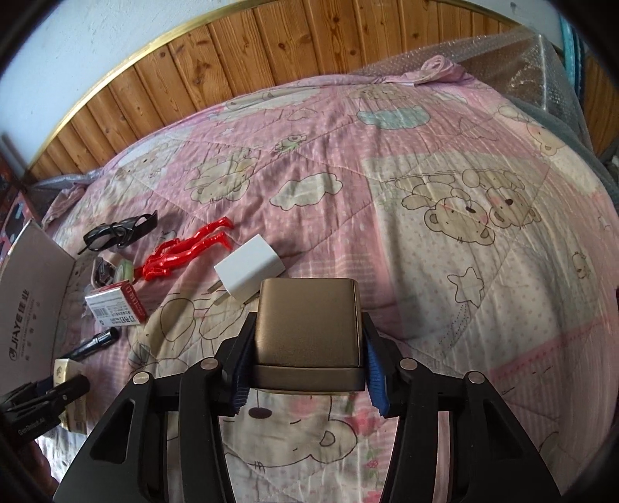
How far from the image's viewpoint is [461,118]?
0.841 ft

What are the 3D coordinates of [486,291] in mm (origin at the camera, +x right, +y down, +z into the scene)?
(125, 24, 129)

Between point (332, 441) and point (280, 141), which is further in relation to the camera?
point (280, 141)

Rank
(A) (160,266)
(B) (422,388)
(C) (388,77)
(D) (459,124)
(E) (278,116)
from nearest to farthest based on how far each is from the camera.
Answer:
(B) (422,388), (A) (160,266), (D) (459,124), (E) (278,116), (C) (388,77)

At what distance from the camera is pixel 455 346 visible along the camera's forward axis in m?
0.117

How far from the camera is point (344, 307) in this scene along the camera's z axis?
0.332 feet

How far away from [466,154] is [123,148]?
724mm

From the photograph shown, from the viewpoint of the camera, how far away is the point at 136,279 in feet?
0.639

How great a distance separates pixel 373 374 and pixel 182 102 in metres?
0.575

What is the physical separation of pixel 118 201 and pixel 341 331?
434 millimetres

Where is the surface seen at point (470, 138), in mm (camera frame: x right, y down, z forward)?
(211, -152, 226)

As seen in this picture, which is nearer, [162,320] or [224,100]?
[162,320]

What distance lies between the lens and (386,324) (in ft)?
0.447

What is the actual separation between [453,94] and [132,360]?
1.938ft

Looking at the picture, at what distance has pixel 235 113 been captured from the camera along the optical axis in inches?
15.25

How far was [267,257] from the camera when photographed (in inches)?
6.30

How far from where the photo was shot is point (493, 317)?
119mm

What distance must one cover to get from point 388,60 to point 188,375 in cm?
56.4

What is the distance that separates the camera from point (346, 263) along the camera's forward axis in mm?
166

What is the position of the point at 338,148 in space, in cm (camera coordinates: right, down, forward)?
(3.7, -12.2, 24.8)

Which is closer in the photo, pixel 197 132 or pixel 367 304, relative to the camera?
pixel 367 304

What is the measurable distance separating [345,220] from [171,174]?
0.916 feet

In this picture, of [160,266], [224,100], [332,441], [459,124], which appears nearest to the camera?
[332,441]
